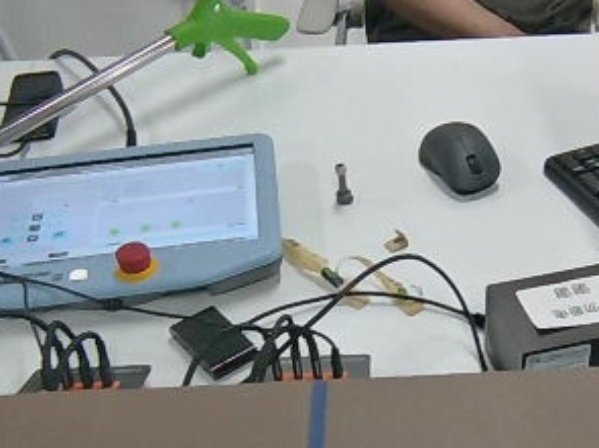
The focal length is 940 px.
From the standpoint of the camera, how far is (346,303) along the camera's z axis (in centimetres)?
81.1

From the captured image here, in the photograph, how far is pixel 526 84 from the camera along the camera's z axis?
3.572 feet

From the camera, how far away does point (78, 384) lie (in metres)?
0.716

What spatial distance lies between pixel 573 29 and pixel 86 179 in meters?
0.908

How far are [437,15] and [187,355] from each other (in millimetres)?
851

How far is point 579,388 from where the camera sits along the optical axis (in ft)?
1.854

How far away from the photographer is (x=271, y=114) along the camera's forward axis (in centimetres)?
108.3

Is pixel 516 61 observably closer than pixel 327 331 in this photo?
No

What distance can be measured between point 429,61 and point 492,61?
76mm

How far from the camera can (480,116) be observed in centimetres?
104.0

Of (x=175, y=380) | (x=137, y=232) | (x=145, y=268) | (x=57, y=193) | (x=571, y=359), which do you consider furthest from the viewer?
(x=57, y=193)

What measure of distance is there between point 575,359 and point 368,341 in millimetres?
180

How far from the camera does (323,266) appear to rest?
2.756ft

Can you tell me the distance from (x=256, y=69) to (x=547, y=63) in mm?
350

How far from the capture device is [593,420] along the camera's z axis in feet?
1.781

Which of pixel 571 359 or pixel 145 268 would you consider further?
pixel 145 268

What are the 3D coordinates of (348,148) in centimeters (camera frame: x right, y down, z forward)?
(5.2, -7.9, 101.0)

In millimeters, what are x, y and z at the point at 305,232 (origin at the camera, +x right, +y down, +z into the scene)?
(6, 8, 897)

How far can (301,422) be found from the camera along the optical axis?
1.863 feet

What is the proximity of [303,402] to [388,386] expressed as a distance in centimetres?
5.5

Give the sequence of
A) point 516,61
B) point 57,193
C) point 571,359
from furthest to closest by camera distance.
point 516,61, point 57,193, point 571,359

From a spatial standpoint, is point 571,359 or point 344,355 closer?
point 571,359

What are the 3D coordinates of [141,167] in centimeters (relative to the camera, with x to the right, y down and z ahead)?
(-15.5, -5.5, 96.2)
